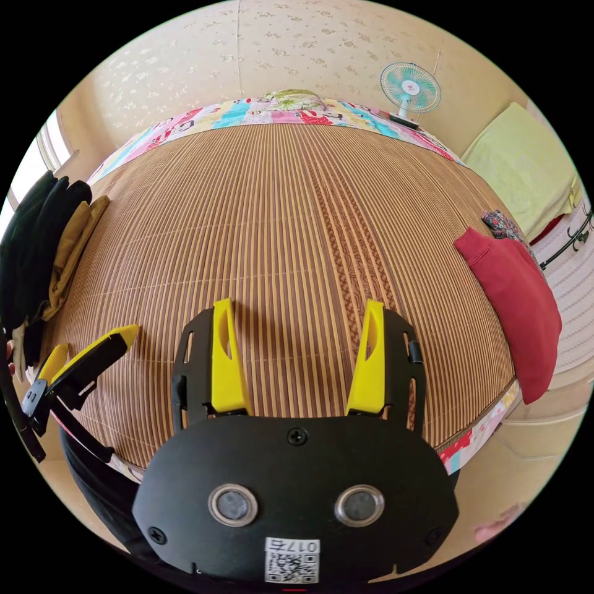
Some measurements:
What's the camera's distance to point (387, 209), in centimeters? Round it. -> 23
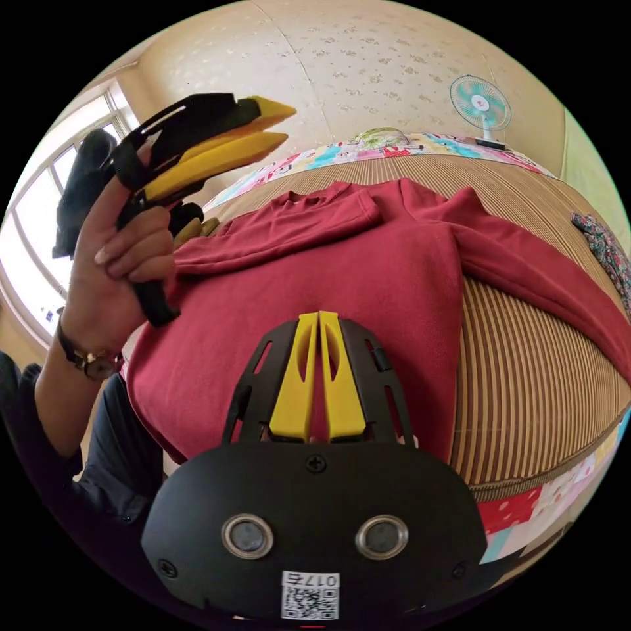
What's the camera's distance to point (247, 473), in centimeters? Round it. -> 4
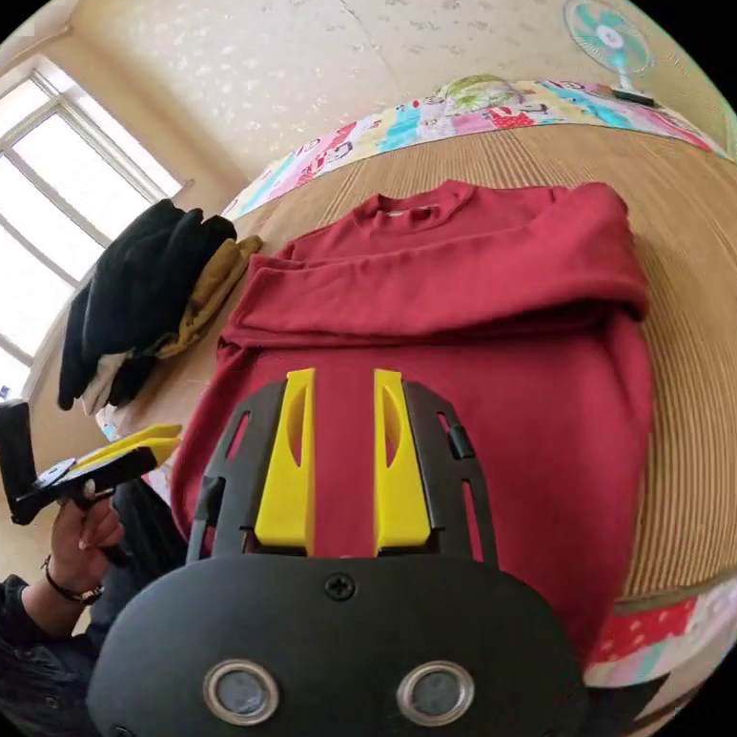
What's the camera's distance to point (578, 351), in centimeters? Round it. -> 17
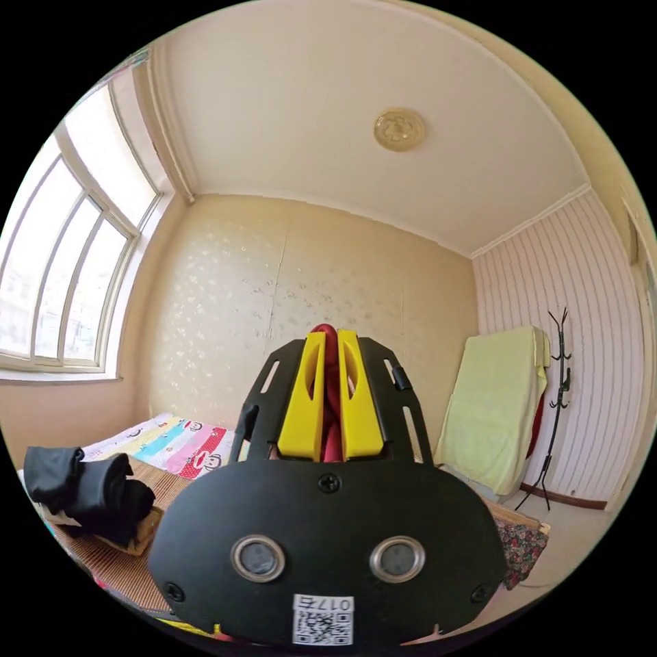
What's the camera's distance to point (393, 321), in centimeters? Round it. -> 191
